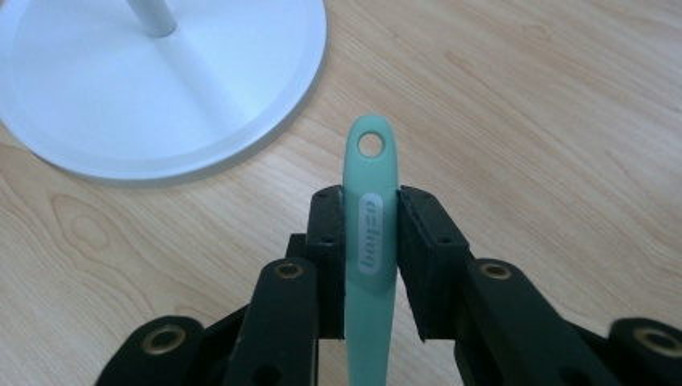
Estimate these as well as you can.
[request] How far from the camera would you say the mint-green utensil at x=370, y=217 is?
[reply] 100 mm
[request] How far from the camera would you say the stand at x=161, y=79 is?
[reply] 207 mm
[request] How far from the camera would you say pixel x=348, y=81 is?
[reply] 222 mm
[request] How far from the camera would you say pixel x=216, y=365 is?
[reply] 61 mm
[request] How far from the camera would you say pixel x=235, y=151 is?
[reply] 193 mm
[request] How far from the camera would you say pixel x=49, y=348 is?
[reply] 168 mm
